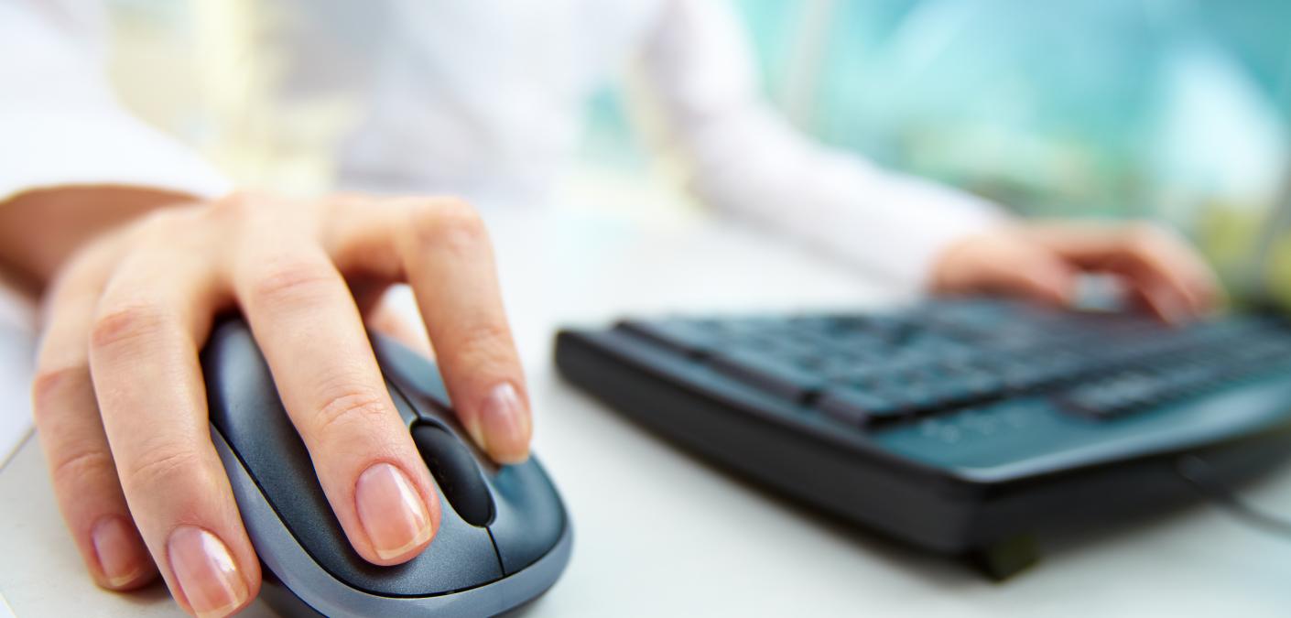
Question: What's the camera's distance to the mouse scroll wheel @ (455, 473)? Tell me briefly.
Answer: The depth of the mouse scroll wheel @ (455, 473) is 15.2cm.

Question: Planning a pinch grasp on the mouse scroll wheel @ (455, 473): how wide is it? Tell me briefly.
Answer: The mouse scroll wheel @ (455, 473) measures 0.6cm across.

